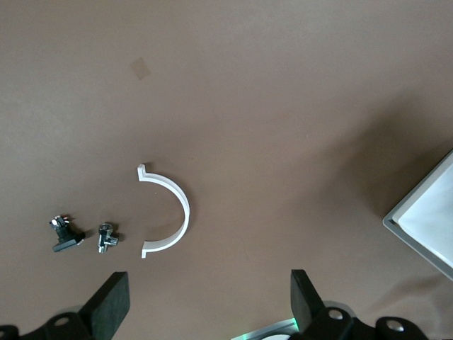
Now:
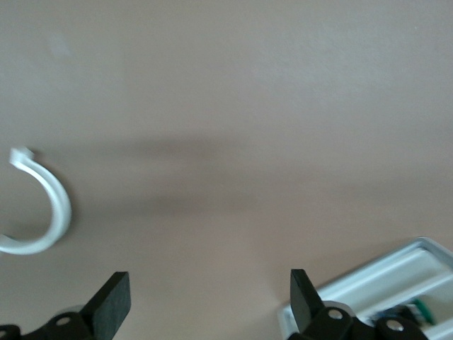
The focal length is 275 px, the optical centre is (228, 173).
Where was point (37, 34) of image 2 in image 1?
[121, 65]
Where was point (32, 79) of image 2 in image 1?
[127, 104]
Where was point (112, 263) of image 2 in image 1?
[234, 233]
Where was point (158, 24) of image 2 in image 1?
[218, 16]
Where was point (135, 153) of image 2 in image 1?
[229, 134]
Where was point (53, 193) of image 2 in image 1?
[176, 191]
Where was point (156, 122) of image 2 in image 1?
[239, 102]
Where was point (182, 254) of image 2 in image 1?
[290, 204]
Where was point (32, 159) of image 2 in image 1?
[147, 171]
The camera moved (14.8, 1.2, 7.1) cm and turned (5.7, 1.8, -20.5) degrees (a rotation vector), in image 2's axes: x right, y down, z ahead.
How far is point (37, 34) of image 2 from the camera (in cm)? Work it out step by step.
Match in image 1: (121, 65)
Lens distortion: small
With the camera's turn undone = (121, 65) rotated by (-5.7, -1.8, 20.5) degrees = (154, 63)
Parallax in x = 154 - 37 = 117 px
Pixels from centre = 154 - 228 = -74 px
Depth = (focal length · move right - pixels from centre · move ahead) / parallax = (275 · 14.8 - (-74) · 7.1) / 117 = (4070 - (-525.4)) / 117 = 4595.4 / 117 = 39.3 cm
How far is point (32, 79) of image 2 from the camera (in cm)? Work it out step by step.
Match in image 1: (127, 104)
Lens distortion: small
With the camera's turn undone = (127, 104) rotated by (-5.7, -1.8, 20.5) degrees = (145, 100)
Parallax in x = 145 - 32 = 113 px
Pixels from centre = 145 - 228 = -83 px
Depth = (focal length · move right - pixels from centre · move ahead) / parallax = (275 · 14.8 - (-83) · 7.1) / 113 = (4070 - (-589.3)) / 113 = 4659.3 / 113 = 41.2 cm
